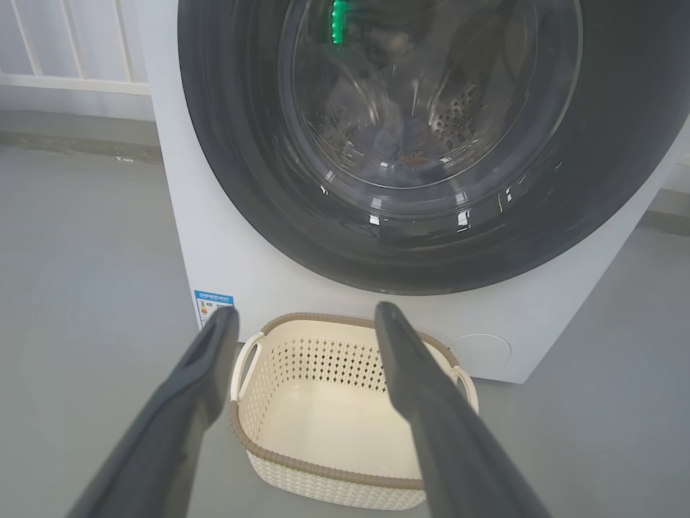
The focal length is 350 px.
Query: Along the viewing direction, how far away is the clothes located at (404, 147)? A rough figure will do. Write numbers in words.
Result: forty-four centimetres
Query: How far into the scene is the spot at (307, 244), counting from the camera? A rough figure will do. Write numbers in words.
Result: forty-three centimetres
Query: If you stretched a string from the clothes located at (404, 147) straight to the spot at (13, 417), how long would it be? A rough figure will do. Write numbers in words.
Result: sixty-eight centimetres
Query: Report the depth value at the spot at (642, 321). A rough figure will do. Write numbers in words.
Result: eighty-two centimetres
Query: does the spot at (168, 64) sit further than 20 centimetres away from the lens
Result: yes
